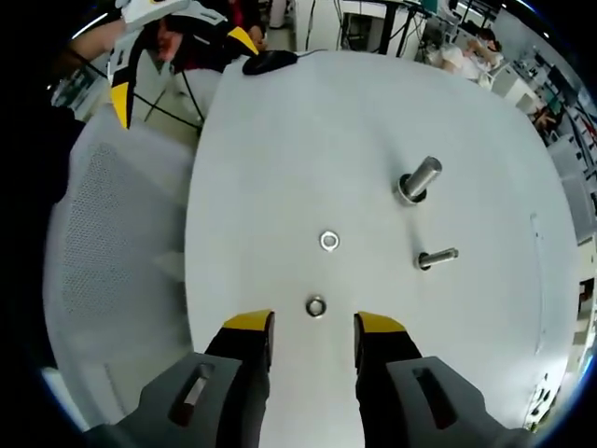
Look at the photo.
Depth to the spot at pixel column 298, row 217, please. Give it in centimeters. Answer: About 19.7 cm.
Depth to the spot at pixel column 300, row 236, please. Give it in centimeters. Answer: About 19.1 cm.
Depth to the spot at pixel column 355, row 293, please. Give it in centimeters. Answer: About 17.3 cm.
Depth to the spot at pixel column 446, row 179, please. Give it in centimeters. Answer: About 20.6 cm.
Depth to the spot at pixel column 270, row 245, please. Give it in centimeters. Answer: About 18.9 cm.
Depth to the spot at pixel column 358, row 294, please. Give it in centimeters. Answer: About 17.3 cm.
